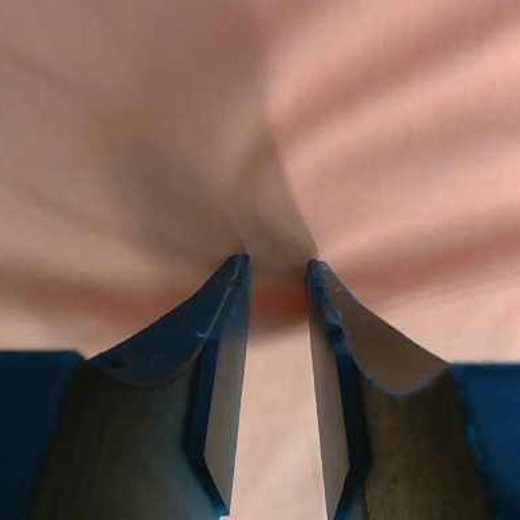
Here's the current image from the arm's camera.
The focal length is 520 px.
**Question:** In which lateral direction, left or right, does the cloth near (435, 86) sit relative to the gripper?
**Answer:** right

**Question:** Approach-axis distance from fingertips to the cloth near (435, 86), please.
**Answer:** 0.028 m

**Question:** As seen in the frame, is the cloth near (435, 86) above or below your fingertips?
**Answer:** above

